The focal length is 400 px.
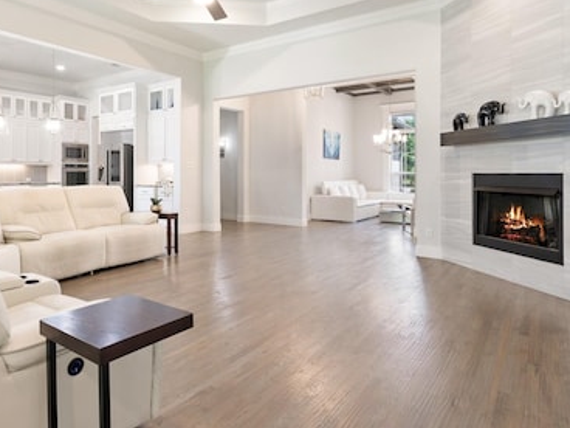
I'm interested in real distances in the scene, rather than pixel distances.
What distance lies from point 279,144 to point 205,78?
2.47 meters

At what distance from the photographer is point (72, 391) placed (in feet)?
4.76

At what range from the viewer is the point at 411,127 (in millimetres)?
12654

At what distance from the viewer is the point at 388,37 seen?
600 cm

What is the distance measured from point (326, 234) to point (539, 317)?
438 cm

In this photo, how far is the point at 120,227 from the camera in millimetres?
4841

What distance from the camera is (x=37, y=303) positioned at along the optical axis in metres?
1.95

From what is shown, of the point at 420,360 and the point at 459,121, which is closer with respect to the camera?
the point at 420,360

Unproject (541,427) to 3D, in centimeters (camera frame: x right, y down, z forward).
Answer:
(113, 96, 216)

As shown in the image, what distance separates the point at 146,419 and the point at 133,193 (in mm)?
6953

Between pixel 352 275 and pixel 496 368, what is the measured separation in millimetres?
2192

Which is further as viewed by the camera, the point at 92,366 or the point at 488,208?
the point at 488,208

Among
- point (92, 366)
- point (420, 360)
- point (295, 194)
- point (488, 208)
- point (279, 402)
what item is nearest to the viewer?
point (92, 366)

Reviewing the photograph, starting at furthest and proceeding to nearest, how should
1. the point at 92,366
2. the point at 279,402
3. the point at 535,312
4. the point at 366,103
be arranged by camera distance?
the point at 366,103, the point at 535,312, the point at 279,402, the point at 92,366

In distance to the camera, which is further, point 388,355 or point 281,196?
point 281,196

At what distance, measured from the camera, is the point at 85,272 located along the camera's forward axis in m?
4.27

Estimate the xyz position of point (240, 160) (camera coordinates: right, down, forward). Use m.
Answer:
(-1.14, -1.31, 9.64)

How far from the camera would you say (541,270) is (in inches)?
178

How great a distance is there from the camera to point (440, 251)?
5.87m

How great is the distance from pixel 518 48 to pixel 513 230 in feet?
6.28

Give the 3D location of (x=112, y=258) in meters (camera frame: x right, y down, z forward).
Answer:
(-2.09, 0.53, 4.55)

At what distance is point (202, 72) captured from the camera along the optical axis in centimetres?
769

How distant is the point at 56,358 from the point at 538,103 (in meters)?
4.62
